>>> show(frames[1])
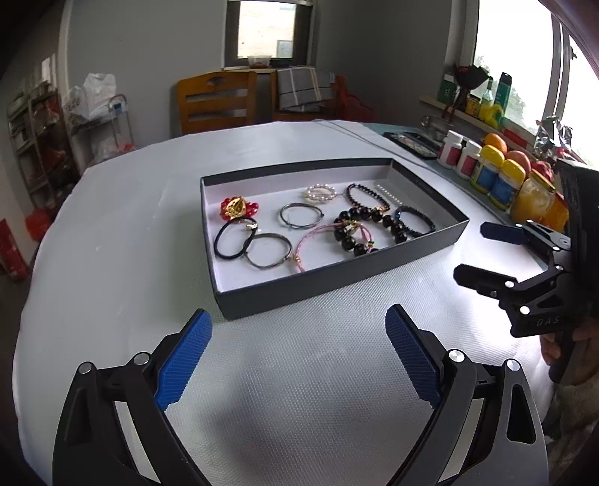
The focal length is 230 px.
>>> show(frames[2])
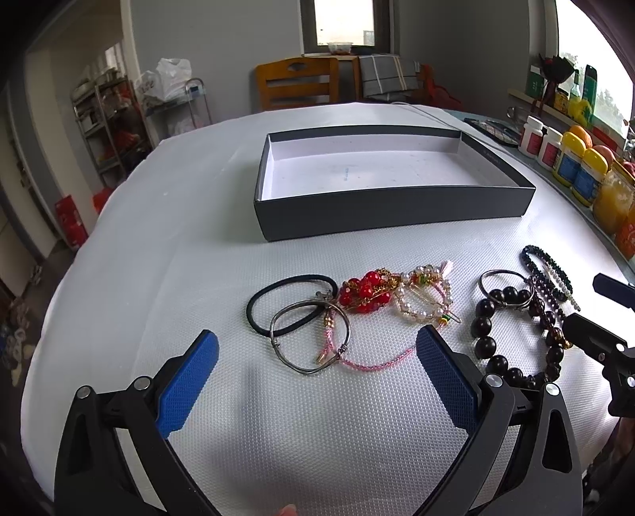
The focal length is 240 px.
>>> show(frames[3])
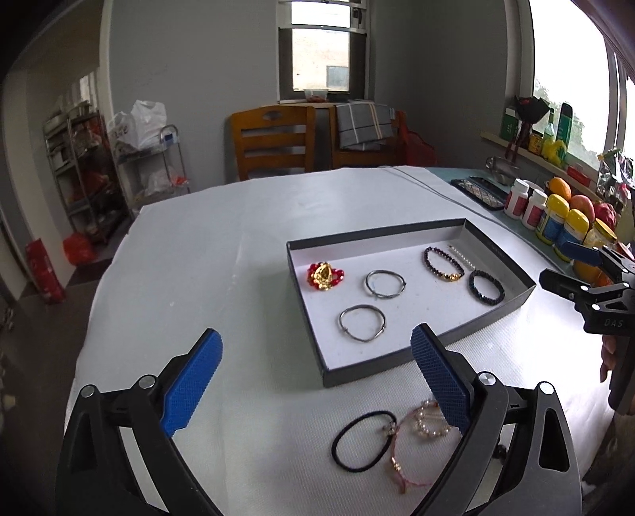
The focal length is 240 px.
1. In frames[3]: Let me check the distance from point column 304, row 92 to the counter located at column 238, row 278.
120.8 centimetres.
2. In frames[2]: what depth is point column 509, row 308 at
13.9 centimetres.
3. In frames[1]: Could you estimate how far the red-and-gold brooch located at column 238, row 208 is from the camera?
25.9 centimetres.
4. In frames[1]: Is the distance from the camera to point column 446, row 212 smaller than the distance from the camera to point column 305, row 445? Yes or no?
No.
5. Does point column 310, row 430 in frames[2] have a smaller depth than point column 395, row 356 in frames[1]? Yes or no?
Yes.
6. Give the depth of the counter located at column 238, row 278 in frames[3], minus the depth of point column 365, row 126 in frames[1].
-31.5 centimetres.
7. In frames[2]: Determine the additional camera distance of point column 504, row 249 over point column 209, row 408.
6.6 centimetres.
